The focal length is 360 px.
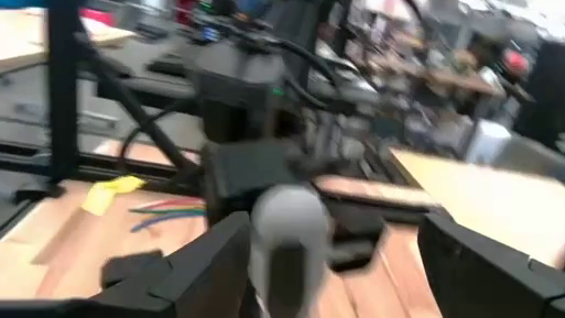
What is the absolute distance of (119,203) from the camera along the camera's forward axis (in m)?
0.591

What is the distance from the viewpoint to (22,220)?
0.506 m

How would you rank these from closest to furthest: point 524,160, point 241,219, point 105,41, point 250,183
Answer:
point 241,219, point 250,183, point 105,41, point 524,160

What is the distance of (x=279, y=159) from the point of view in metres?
0.214

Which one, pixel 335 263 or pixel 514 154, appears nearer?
pixel 335 263

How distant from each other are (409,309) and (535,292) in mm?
493

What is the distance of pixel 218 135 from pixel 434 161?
116.6cm

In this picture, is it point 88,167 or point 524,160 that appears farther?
point 524,160

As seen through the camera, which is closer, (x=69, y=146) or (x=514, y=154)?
(x=69, y=146)

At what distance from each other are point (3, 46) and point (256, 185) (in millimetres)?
2088

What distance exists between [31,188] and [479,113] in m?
3.171

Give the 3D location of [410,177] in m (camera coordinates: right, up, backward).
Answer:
(0.391, -0.057, -1.063)

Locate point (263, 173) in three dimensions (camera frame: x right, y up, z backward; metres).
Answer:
(-0.010, -0.008, -0.208)

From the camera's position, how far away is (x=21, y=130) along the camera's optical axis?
8.288 ft

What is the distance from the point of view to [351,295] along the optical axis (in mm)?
495

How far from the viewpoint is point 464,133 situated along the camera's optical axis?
3088 millimetres

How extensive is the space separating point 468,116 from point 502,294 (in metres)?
3.463

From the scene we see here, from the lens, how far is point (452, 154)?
318.1 centimetres

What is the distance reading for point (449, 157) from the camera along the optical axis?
3200 millimetres

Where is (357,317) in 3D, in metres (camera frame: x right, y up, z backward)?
(0.099, -0.210, -0.458)

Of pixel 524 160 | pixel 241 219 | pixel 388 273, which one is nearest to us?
pixel 241 219

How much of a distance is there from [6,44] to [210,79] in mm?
2080

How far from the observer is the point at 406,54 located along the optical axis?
2.829 m
